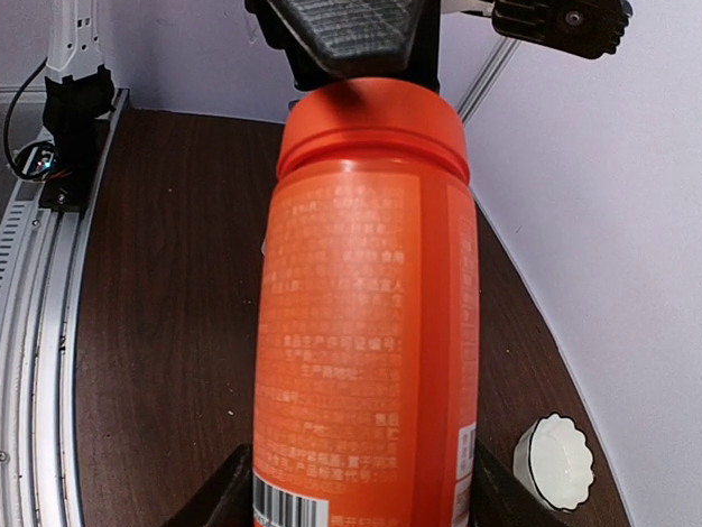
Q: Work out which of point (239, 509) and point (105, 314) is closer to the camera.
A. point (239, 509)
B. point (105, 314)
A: A. point (239, 509)
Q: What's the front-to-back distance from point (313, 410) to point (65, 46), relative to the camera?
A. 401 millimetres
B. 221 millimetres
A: B. 221 millimetres
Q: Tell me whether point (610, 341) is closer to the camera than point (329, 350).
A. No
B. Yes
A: A. No
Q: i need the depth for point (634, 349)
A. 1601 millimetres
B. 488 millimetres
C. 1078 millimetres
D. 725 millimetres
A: B. 488 millimetres
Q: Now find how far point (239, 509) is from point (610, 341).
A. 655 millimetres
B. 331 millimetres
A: A. 655 millimetres
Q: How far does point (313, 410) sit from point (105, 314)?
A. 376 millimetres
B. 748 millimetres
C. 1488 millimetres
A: A. 376 millimetres
